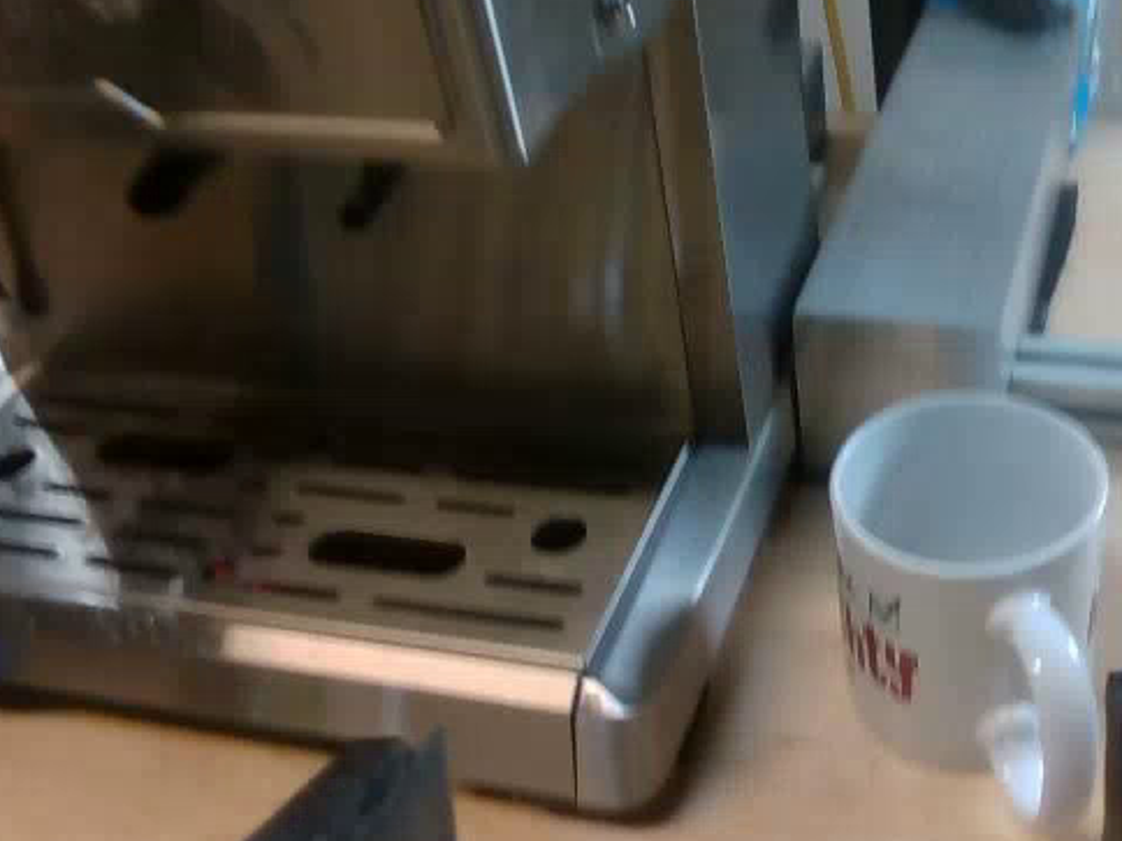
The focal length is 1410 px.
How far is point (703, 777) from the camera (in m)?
0.459
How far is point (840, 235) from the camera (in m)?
0.547
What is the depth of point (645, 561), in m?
0.459
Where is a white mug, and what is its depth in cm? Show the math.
Location: (965, 496)
Opposite edges: (957, 768), (974, 393)
Size in pixels = √((974 - 957)² + (768 - 393)²) = 375 px
Actual size ≈ 11.8 cm
Distance from the camera = focal length · actual size / size in pixels = 1410 · 11.8 / 375 = 44.4 cm
